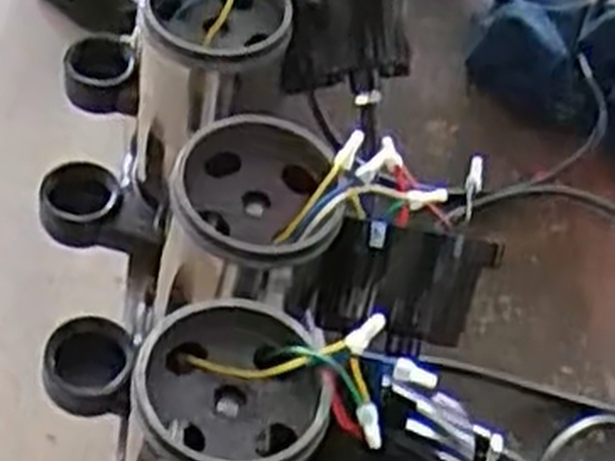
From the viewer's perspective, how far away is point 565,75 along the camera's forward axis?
35.39 inches

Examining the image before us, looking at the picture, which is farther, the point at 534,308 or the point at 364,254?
the point at 534,308

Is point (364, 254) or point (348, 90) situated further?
point (348, 90)

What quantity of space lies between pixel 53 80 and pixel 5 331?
1.482 feet

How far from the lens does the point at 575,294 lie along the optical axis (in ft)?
2.503

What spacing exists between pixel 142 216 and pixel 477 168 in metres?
0.284

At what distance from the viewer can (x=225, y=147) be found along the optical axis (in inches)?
23.55

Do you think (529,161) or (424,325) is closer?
(424,325)

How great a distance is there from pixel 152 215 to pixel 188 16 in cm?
13.8

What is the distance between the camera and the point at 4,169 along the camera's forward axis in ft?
5.661

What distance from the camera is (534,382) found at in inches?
28.67

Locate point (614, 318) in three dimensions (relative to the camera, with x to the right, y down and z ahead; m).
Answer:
(0.210, 0.060, 0.767)

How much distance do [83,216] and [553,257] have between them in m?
0.330

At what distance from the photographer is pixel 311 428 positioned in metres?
0.493

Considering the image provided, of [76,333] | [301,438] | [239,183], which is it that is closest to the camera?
[301,438]

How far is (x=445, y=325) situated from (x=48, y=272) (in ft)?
3.605

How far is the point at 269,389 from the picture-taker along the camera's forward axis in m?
0.521

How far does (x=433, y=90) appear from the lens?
899 mm

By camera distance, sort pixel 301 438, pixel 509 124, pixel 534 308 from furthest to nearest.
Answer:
pixel 509 124 > pixel 534 308 > pixel 301 438

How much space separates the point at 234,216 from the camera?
22.63 inches

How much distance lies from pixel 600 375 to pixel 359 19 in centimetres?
28.8

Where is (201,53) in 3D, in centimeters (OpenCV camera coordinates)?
(-6.2, -10.3, 64.3)

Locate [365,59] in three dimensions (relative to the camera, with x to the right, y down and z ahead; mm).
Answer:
(37, -109, 711)
